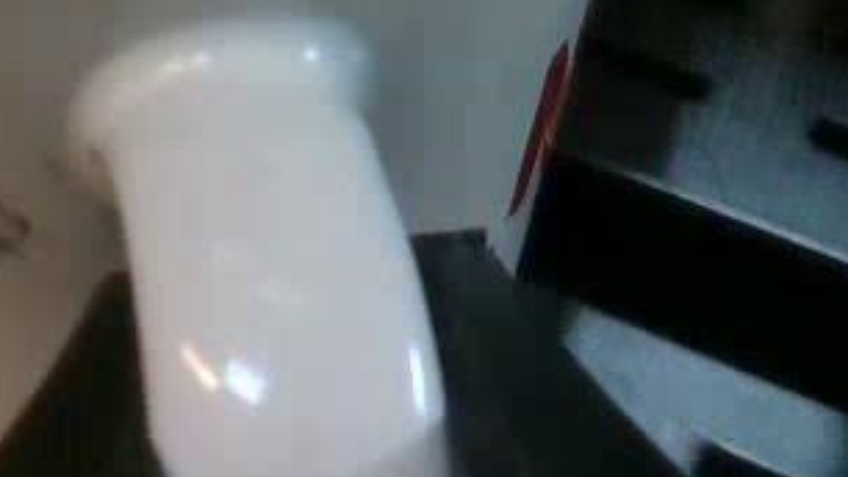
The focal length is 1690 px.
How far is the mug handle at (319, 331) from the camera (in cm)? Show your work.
Real size: about 1.6 cm
Endpoints: (144, 372), (425, 307)
Apparent size = sqrt((425 - 144)^2 + (372 - 307)^2) = 288 px
Distance = focal length * real size / apparent size = 1690 * 1.6 / 288 = 9.4 cm
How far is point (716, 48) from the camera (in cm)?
22.6
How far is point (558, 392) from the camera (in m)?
0.09
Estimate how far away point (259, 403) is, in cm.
9.1
